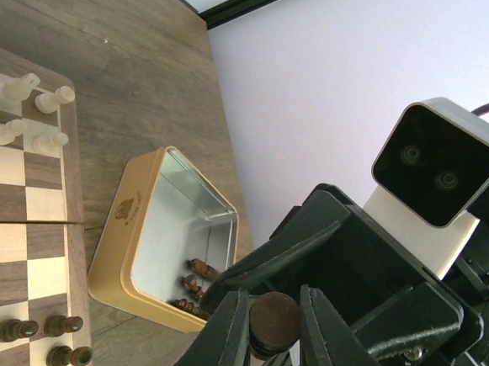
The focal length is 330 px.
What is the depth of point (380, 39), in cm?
64.4
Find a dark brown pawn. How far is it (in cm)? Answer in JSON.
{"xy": [61, 358], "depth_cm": 24.9}
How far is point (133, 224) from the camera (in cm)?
34.3
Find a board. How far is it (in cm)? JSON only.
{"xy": [42, 219], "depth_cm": 26.7}
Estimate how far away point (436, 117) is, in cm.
13.1
